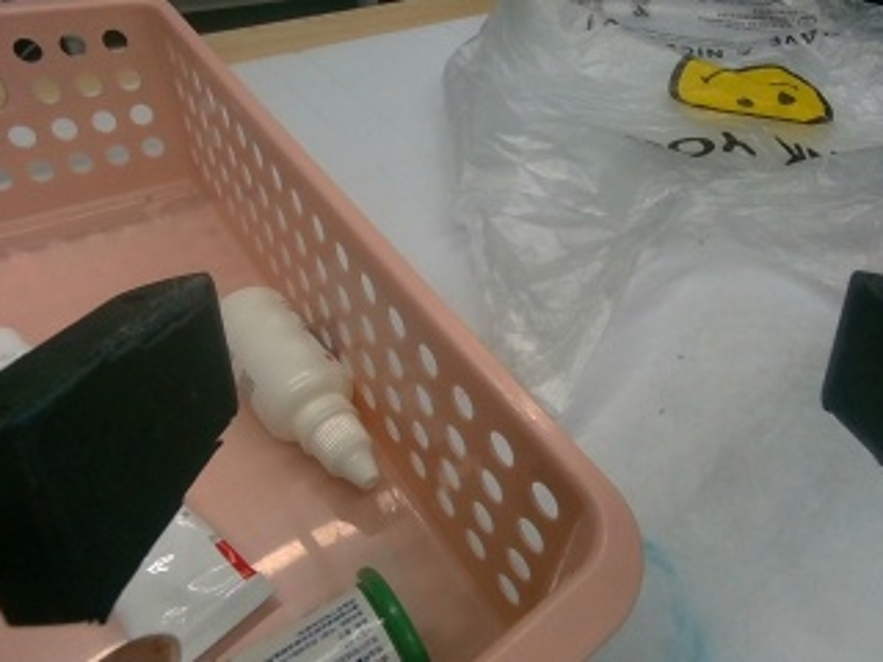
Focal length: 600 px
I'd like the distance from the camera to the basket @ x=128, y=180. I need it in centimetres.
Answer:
Around 27.4 centimetres
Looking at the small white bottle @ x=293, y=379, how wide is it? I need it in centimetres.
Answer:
Around 3.1 centimetres
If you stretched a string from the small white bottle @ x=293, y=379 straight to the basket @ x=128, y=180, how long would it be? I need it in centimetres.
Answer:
Around 16.2 centimetres
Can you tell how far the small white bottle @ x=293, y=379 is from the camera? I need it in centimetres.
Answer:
Around 18.6 centimetres
